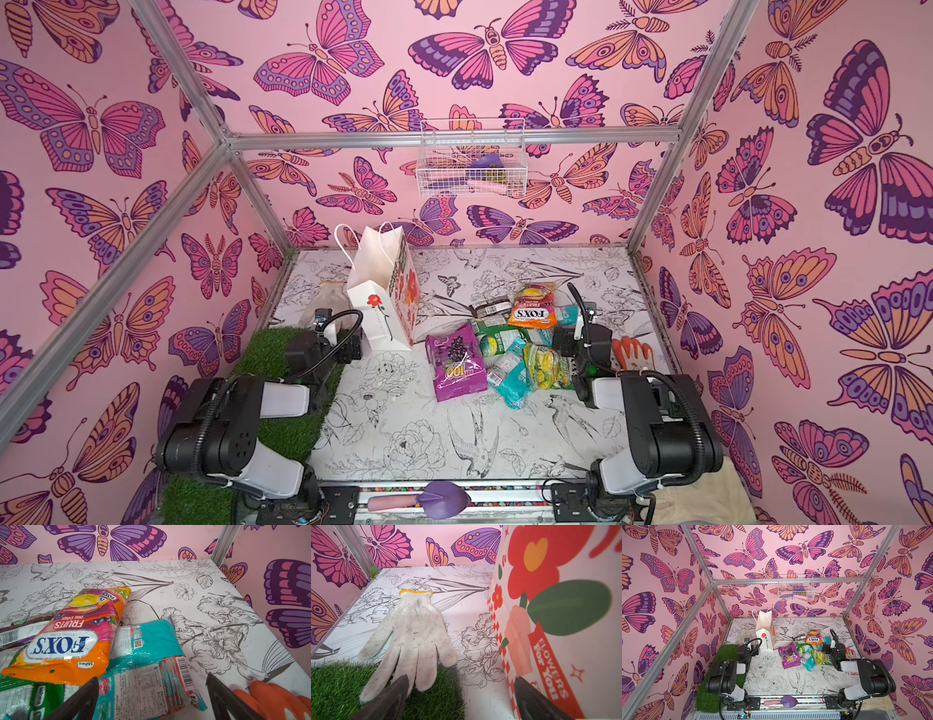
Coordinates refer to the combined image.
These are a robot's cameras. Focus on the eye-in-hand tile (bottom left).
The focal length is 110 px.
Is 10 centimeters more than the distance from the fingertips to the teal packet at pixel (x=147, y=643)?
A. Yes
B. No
A
